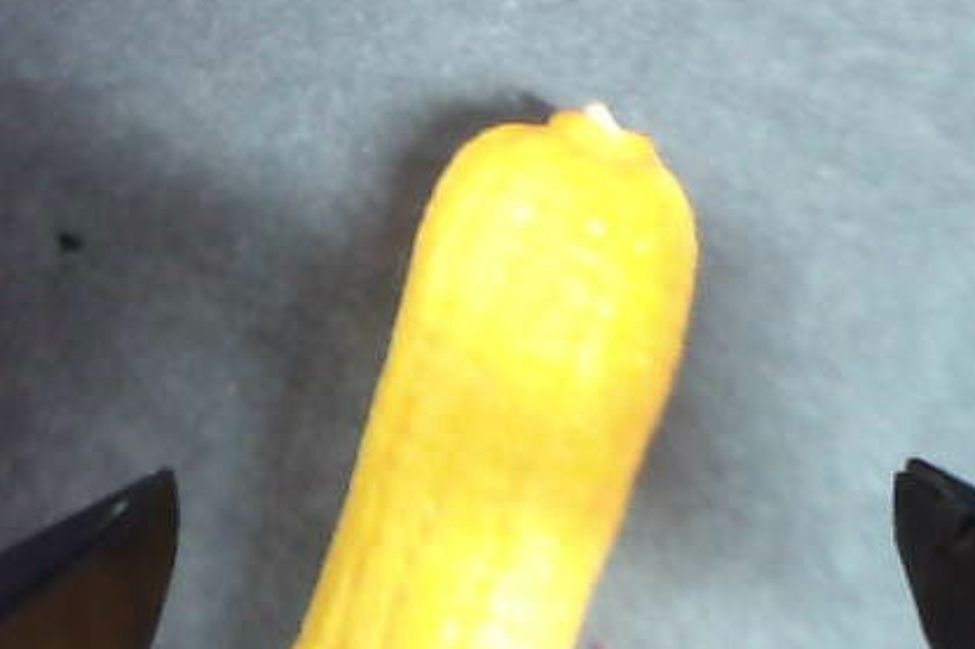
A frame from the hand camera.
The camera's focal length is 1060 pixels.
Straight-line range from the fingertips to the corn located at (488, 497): 11 millimetres.
